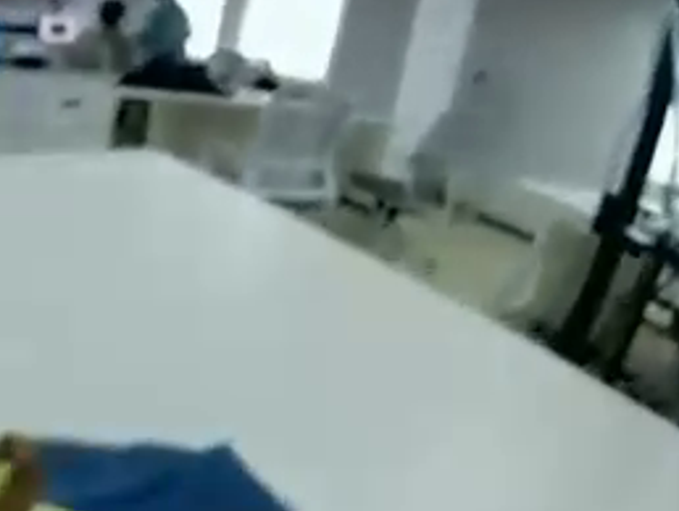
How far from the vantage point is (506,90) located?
4.457 m

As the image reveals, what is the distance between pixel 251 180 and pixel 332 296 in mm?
1758

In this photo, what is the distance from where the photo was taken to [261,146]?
7.722 feet

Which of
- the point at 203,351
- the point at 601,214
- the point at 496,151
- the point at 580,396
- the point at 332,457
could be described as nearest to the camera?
the point at 332,457

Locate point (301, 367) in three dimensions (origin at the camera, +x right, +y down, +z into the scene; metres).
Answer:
(-0.026, 0.077, 0.380)

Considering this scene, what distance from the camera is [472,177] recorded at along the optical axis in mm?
4576

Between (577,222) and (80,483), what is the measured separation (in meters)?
1.827

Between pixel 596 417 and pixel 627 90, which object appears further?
pixel 627 90

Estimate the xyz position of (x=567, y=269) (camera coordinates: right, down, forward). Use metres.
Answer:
(0.778, 0.033, 1.804)

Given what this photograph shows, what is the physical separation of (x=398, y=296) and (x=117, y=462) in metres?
0.360

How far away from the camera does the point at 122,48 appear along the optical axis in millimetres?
3875

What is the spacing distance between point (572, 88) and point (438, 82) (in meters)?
1.100

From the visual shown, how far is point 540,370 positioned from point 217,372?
0.287m

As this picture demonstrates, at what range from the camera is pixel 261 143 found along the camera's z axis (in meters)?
2.349

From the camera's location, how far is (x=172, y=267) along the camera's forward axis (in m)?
0.497

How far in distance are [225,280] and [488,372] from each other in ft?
0.796

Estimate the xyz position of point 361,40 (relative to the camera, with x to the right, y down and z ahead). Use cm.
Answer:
(19.6, -174.9, 431.8)

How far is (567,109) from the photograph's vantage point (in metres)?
4.154

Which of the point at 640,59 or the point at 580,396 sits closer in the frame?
the point at 580,396

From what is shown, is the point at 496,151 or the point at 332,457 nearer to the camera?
the point at 332,457

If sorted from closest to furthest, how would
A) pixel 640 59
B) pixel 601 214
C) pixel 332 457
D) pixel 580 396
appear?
pixel 332 457
pixel 580 396
pixel 601 214
pixel 640 59

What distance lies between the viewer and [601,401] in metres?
0.436

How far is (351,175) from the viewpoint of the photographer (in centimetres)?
338.4
